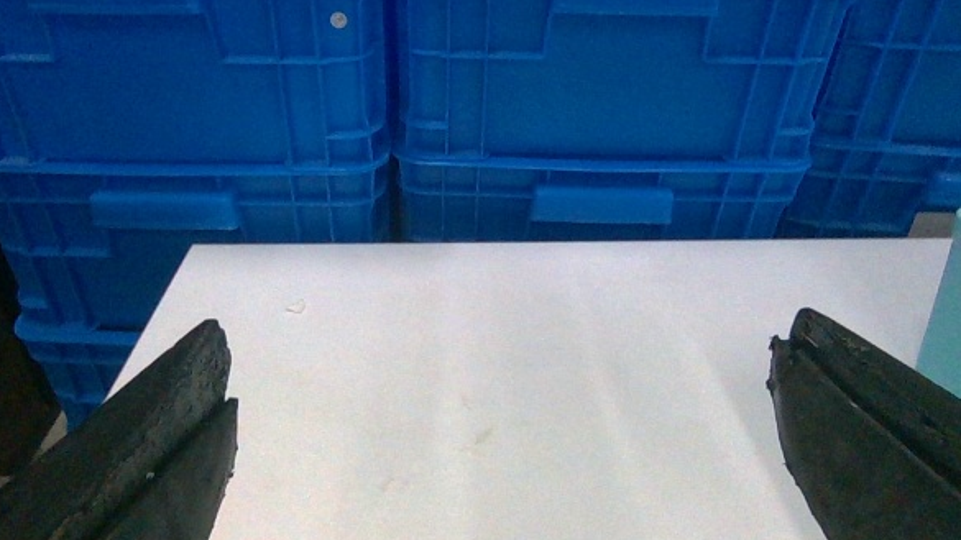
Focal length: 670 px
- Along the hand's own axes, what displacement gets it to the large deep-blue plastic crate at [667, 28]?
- 5.5in to the right, 2.4in down, 14.4in forward.
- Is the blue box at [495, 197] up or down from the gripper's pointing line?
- Down.
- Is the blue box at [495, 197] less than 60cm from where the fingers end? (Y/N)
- Y.
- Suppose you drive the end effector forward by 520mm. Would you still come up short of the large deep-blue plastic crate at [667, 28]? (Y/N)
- N.
